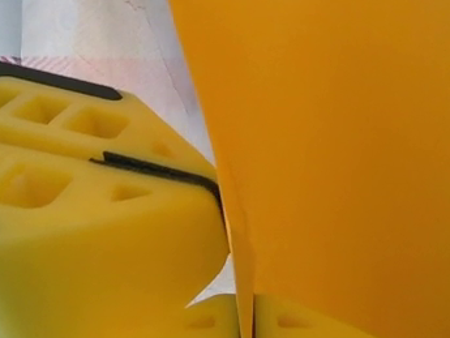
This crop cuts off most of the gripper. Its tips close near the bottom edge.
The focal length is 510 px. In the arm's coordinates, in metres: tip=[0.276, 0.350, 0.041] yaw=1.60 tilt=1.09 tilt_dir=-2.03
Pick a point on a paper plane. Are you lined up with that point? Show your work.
Paper plane: at (403, 76)
Where the gripper would land, going straight down: (248, 323)
Offset right in the image ≈ 0.011 m
Offset up in the image ≈ 0.045 m
Image right, in the arm's axes = (cos(yaw), sin(yaw)) = (cos(1.60), sin(1.60)) = (-0.029, 1.000)
Image up, in the arm's axes = (-sin(yaw), cos(yaw)) = (-1.000, -0.029)
Move = offset right × image right + offset up × image up = 0.011 × (-0.029, 1.000) + 0.045 × (-1.000, -0.029) = (-0.045, 0.010) m
Goal = tip + move = (0.276, 0.350) + (-0.045, 0.010) = (0.231, 0.360) m
Length of the move = √((-0.045)² + 0.010²) = 0.046 m
Lined up (within 0.02 m)? 0.046 ≥ 0.02, so no
